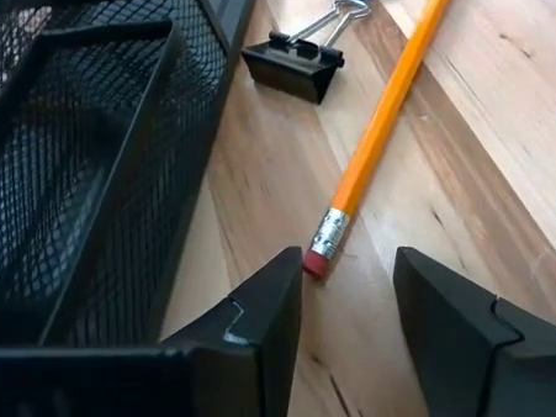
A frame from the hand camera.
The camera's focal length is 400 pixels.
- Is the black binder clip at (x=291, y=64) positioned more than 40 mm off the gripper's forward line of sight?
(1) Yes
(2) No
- 1
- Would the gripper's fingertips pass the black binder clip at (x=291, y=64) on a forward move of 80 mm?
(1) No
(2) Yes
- 2
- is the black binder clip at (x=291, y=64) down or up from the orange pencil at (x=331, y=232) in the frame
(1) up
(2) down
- 1
